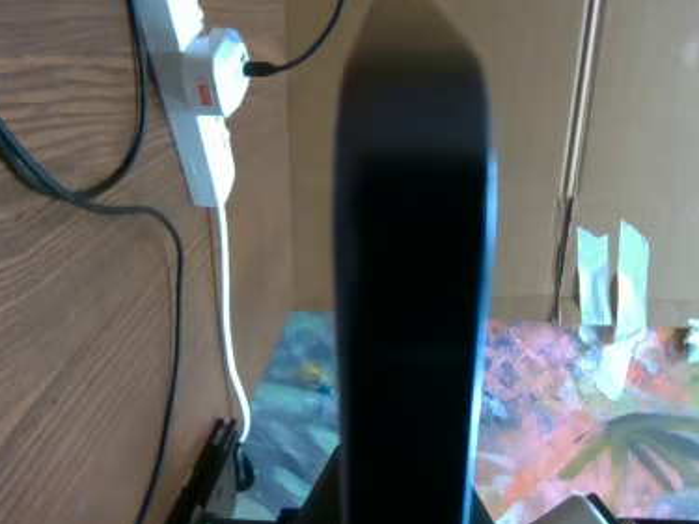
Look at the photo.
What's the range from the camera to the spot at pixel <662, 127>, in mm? 877 millimeters
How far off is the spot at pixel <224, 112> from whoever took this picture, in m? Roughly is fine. 0.45 meters
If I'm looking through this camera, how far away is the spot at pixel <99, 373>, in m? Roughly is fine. 0.40 meters
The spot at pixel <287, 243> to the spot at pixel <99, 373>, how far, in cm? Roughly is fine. 58 centimeters
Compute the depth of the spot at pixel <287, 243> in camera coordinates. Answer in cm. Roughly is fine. 96 centimeters
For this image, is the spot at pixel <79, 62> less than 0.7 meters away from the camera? yep
